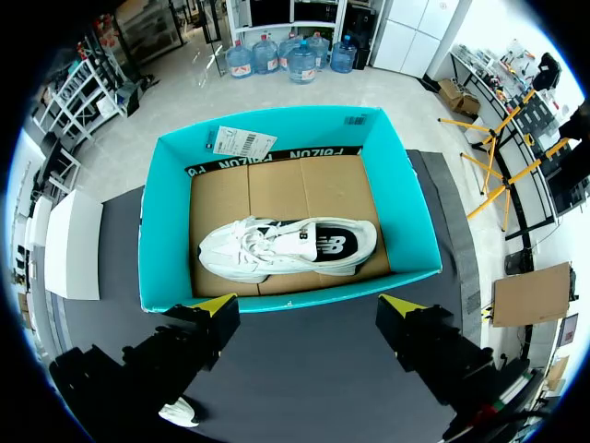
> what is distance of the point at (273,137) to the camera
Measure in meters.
0.323 meters.
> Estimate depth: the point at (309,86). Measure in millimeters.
1580 millimeters.
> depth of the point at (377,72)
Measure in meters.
1.799 meters.
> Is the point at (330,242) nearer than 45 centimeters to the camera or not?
Yes.
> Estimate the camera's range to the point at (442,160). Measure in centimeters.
45.6 centimeters.
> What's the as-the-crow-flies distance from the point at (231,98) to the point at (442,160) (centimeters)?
188.4 centimeters.
